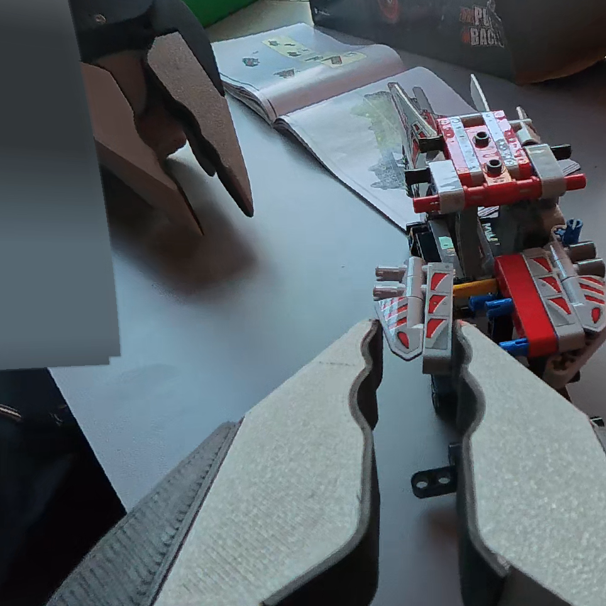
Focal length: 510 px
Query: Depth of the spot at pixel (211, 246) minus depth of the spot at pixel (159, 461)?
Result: The spot at pixel (211, 246) is farther from the camera than the spot at pixel (159, 461) by 106 mm.
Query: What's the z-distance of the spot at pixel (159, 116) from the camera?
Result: The estimated depth of the spot at pixel (159, 116) from the camera is 337 mm.
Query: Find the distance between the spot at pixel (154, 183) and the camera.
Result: The spot at pixel (154, 183) is at a depth of 295 mm.
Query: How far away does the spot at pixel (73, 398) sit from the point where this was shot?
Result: The spot at pixel (73, 398) is at a depth of 256 mm.
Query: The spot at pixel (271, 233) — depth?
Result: Measured from the camera, the spot at pixel (271, 233) is 323 mm away.
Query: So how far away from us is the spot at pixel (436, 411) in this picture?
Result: The z-distance from the camera to the spot at pixel (436, 411) is 200 mm.
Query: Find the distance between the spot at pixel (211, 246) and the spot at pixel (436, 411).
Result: The segment joining the spot at pixel (211, 246) and the spot at pixel (436, 411) has a length of 179 mm.
